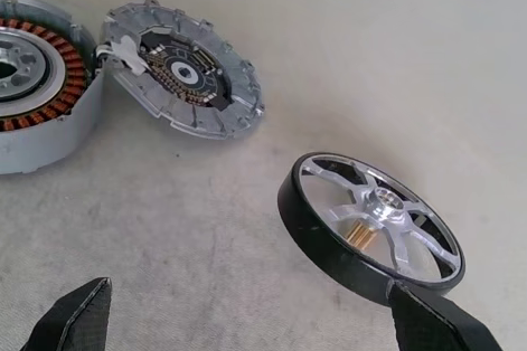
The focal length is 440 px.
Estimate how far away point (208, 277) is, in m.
0.192
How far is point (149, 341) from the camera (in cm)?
17.0
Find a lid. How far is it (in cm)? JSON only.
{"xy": [167, 56], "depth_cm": 24.0}
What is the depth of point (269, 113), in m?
0.274
